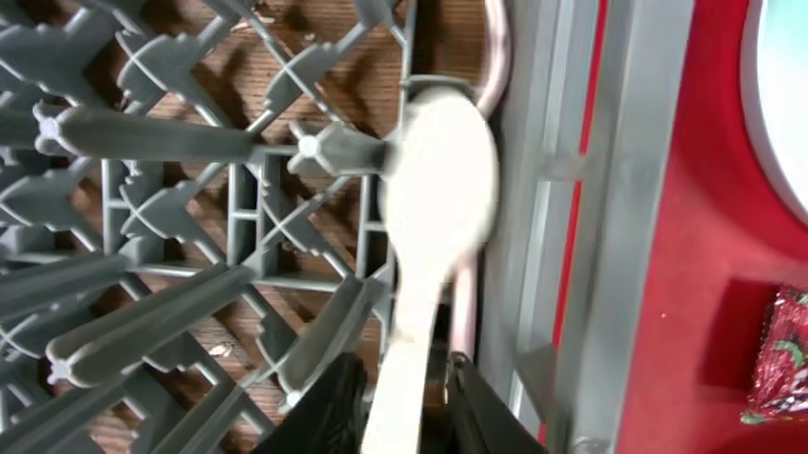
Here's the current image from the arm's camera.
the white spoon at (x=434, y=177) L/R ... right
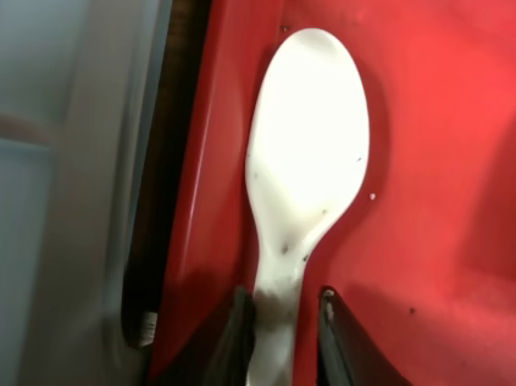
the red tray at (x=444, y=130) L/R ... right
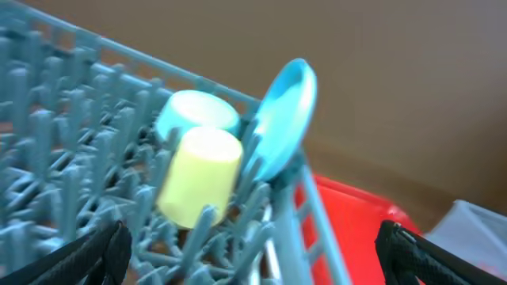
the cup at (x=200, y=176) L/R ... left
